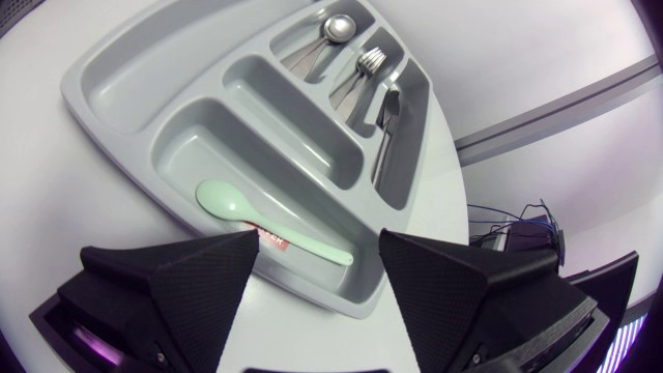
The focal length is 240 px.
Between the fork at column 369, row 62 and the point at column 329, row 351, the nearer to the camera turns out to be the point at column 329, row 351.
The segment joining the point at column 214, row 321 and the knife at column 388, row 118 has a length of 301 mm.
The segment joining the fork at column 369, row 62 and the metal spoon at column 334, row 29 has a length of 70 mm.
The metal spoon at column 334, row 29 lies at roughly 277 mm from the camera.
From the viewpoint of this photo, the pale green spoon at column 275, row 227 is 165 mm away.
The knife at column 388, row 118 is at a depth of 305 mm.
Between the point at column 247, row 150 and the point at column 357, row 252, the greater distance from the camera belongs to the point at column 357, row 252.
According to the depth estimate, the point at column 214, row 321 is 64 mm from the camera.
